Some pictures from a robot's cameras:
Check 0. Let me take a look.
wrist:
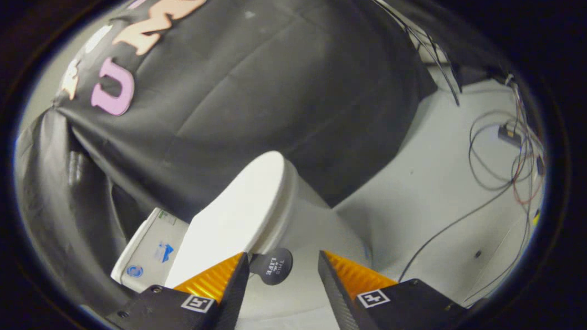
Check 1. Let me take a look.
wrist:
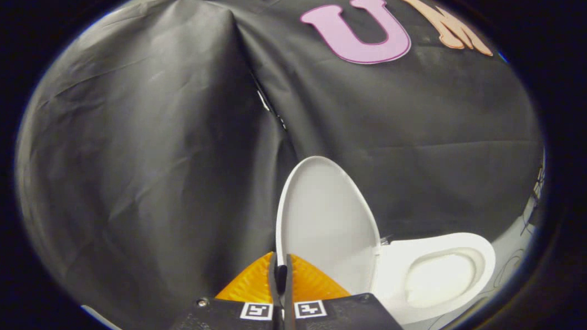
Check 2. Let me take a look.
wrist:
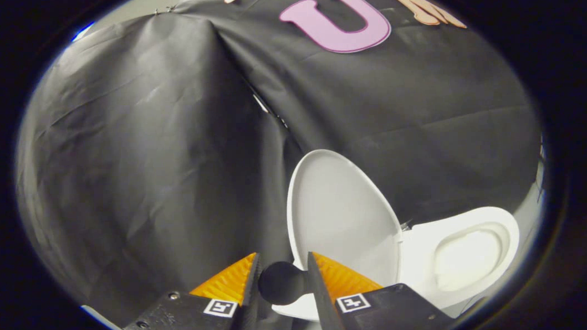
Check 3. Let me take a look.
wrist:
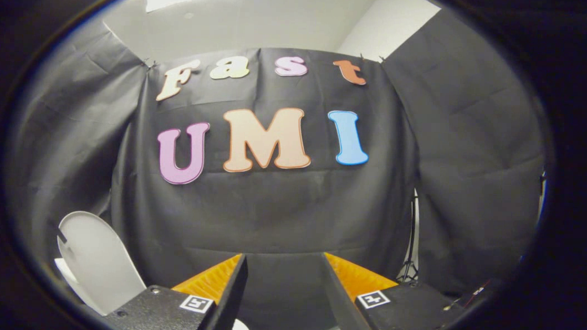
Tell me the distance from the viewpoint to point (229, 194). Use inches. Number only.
25.4

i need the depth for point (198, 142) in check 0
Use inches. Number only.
19.7

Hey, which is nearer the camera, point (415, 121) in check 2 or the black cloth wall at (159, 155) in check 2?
black cloth wall at (159, 155) in check 2

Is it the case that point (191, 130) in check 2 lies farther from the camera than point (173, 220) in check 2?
Yes.

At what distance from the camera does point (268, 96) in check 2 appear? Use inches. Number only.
19.3

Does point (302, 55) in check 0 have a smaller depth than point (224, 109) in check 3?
Yes.

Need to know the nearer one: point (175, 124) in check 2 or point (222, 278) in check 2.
point (222, 278) in check 2

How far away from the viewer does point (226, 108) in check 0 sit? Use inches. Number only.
17.7

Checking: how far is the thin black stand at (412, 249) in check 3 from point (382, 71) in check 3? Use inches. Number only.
53.9

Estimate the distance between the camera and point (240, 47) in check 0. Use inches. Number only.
14.2

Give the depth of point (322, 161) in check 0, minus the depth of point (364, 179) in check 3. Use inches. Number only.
-8.1

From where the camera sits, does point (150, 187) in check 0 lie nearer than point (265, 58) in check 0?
No.

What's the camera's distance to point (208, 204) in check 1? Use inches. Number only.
12.1

